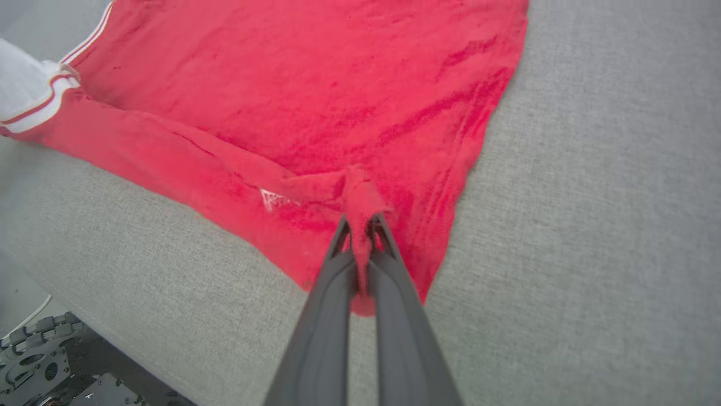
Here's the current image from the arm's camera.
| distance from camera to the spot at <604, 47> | 190 millimetres |
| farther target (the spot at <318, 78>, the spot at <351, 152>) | The spot at <318, 78> |
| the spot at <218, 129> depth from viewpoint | 208 millimetres |
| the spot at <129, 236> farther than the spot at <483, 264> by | 50 millimetres |
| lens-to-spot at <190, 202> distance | 190 millimetres |
